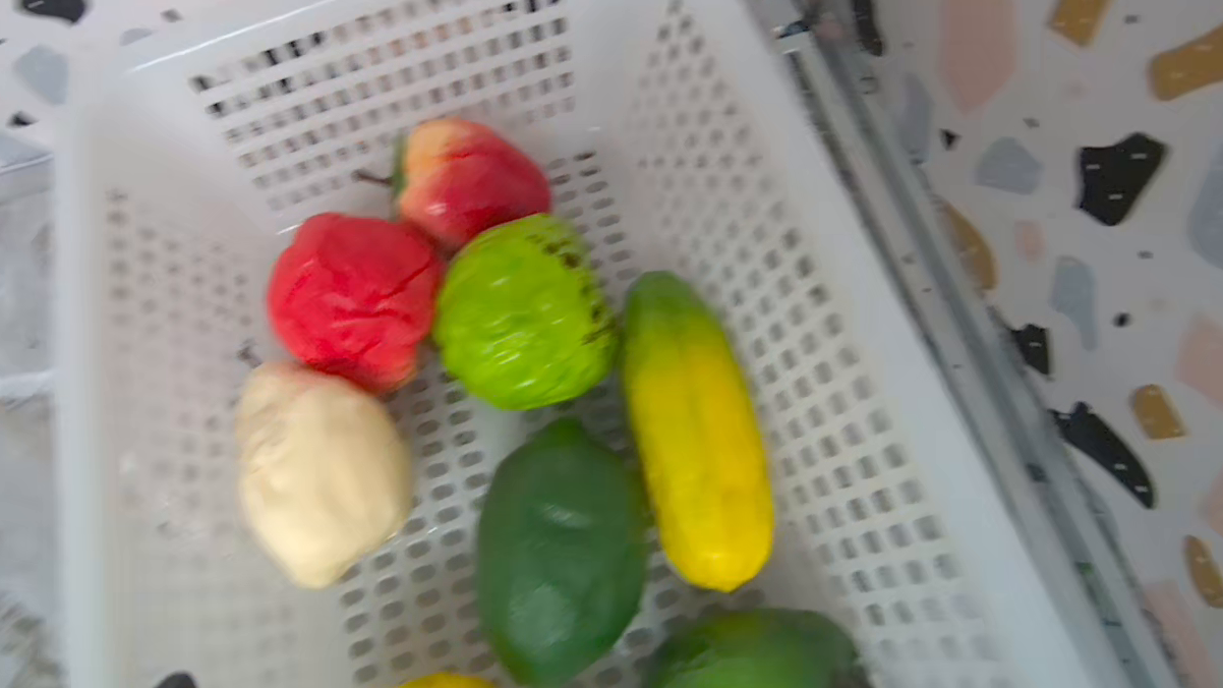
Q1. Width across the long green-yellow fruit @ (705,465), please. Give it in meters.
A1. 0.044 meters

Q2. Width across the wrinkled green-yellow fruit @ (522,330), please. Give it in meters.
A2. 0.067 meters

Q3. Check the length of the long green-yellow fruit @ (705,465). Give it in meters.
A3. 0.117 meters

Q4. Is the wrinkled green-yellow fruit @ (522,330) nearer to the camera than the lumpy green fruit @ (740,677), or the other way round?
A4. the lumpy green fruit

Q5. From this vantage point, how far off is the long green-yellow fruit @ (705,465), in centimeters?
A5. 24.5 centimeters

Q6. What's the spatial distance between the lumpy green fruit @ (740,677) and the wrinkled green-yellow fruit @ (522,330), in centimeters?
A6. 12.9 centimeters

